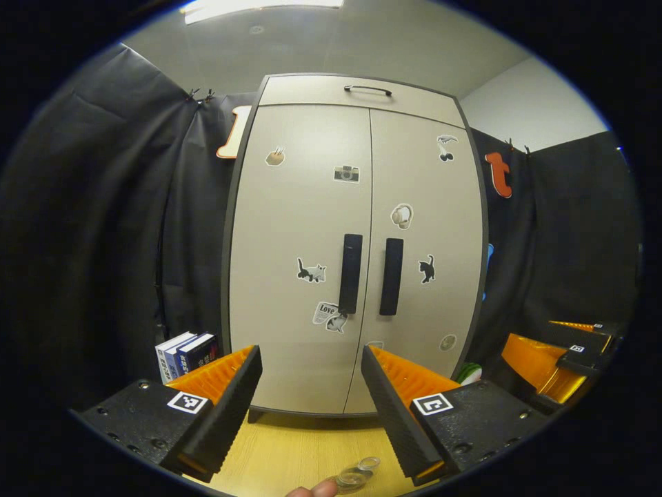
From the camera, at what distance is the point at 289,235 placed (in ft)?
1.134

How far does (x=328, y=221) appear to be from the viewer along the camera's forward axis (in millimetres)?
348

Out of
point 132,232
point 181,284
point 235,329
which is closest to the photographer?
point 235,329

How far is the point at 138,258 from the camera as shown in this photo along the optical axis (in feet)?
1.729

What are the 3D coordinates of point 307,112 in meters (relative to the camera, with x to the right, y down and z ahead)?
(-0.039, -0.303, 0.354)

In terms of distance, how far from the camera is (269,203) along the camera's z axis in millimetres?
346

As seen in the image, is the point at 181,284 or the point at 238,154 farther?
the point at 181,284

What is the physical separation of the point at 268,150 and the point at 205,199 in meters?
0.515

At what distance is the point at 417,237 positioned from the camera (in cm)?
35.1

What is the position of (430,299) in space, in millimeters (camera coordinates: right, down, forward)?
(177, 100, 352)

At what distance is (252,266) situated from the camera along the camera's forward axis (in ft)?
1.124

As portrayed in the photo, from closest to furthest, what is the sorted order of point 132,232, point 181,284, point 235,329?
point 235,329
point 132,232
point 181,284

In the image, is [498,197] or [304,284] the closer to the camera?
[304,284]

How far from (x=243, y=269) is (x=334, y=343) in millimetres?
210

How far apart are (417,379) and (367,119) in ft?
1.468

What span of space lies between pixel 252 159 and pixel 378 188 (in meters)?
0.230

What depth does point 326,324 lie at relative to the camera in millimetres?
345

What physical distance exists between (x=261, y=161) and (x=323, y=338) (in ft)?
1.197

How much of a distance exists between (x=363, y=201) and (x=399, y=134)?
17.6 centimetres

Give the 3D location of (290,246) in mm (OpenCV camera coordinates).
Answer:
(-64, -4, 345)

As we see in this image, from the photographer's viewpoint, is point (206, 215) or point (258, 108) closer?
point (258, 108)

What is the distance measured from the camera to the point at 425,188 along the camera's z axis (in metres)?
0.353

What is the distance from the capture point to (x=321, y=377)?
0.344 m
